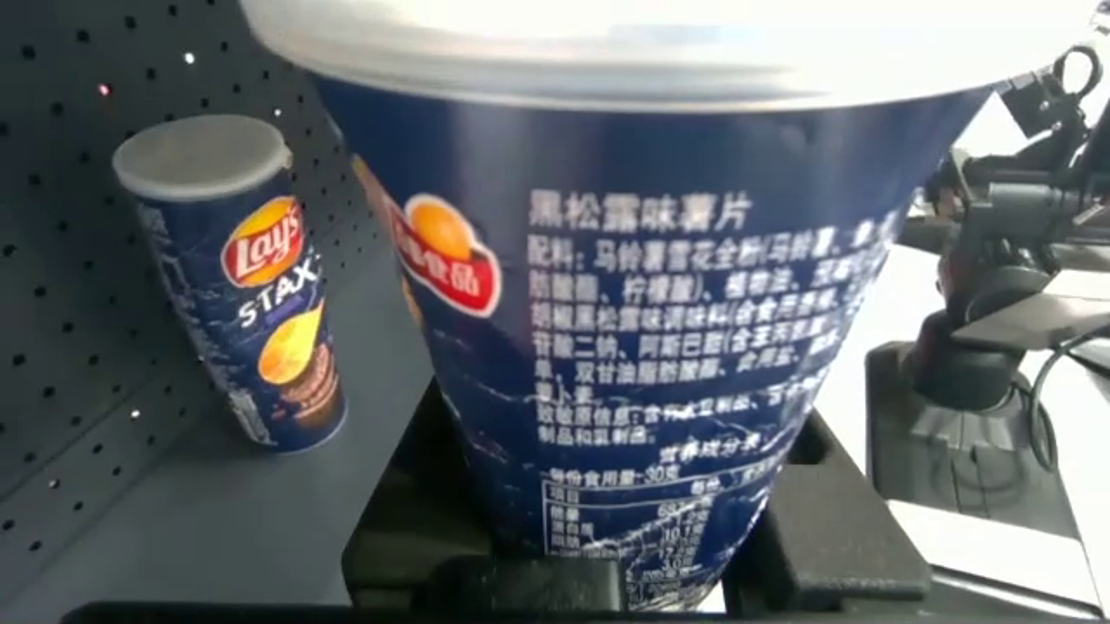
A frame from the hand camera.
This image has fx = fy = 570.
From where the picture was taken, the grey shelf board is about 33.2 cm away.
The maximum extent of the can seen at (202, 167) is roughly 20.8 cm.
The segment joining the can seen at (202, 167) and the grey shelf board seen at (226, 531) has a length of 21.2 cm.
